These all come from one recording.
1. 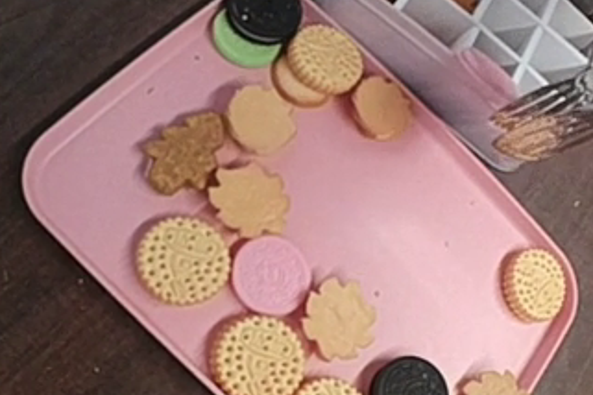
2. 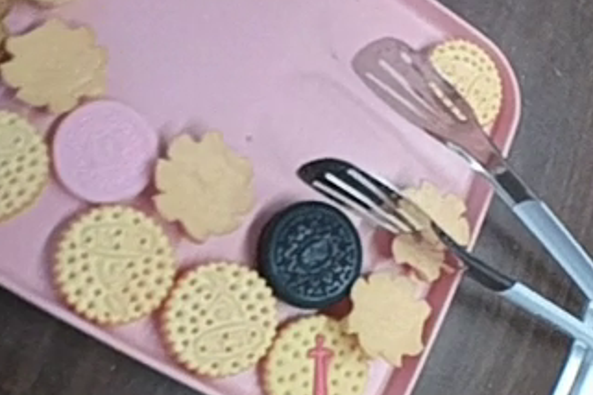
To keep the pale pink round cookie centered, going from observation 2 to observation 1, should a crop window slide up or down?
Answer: down
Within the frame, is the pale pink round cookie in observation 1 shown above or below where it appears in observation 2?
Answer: below
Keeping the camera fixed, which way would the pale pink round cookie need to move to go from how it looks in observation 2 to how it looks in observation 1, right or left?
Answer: right
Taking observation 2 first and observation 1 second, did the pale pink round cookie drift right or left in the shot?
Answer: right
